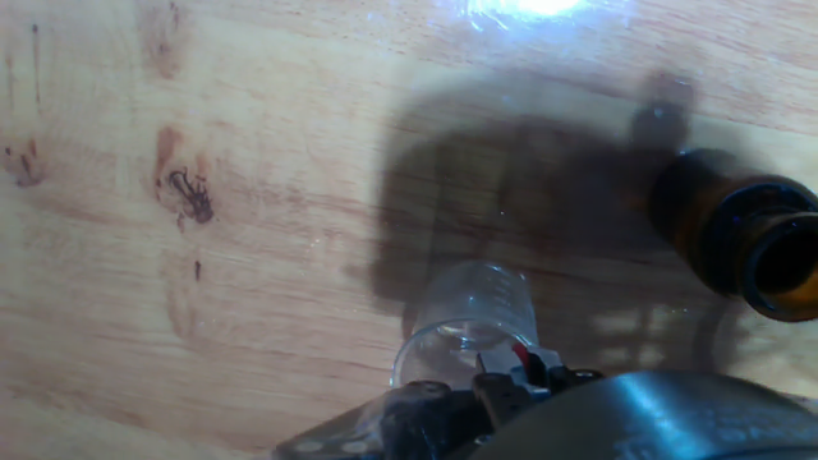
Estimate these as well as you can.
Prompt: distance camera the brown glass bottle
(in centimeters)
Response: About 21.2 centimetres

